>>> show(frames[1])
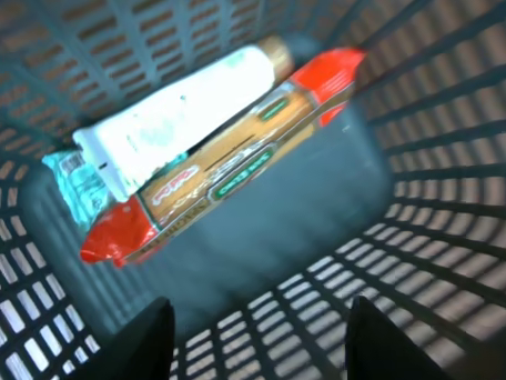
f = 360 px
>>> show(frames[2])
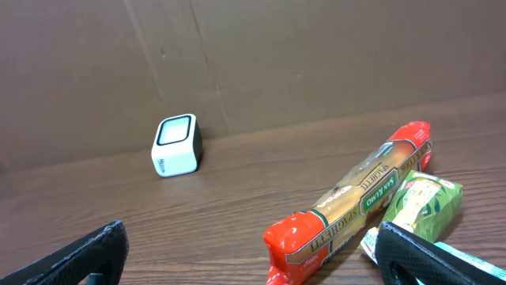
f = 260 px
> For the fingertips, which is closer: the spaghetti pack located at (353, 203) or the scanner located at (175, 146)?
the spaghetti pack
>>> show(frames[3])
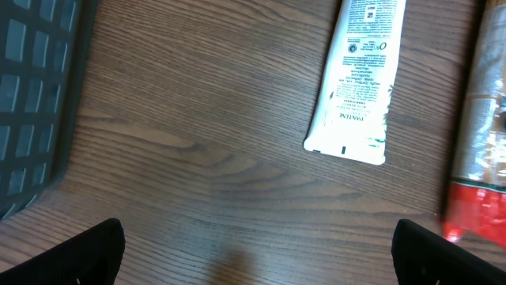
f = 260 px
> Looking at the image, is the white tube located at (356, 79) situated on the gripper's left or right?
right
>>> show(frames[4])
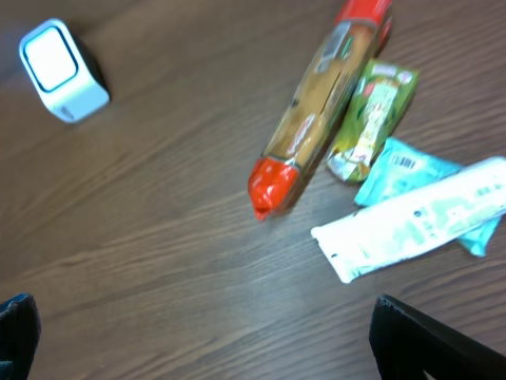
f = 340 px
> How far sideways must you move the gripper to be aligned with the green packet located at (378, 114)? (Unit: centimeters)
right by 18.4 centimeters
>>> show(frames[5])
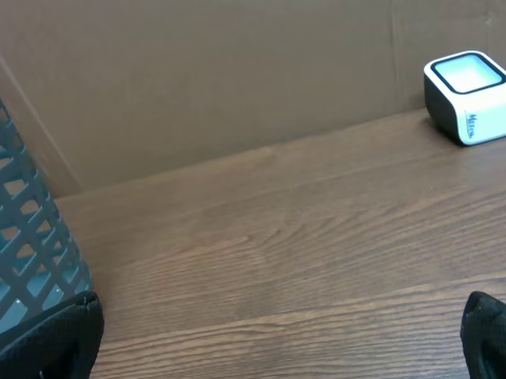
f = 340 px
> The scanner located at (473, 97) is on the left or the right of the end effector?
right
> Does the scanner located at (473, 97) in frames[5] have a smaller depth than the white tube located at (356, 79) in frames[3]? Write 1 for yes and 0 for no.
0
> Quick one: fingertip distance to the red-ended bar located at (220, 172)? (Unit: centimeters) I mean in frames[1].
22.6 centimeters
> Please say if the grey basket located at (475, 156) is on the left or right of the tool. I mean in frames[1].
right
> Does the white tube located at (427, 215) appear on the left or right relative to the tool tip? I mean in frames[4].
right
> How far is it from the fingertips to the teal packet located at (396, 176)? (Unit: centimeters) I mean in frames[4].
35.1 centimeters
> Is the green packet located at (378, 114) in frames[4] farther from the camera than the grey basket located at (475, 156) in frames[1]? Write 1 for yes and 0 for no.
1
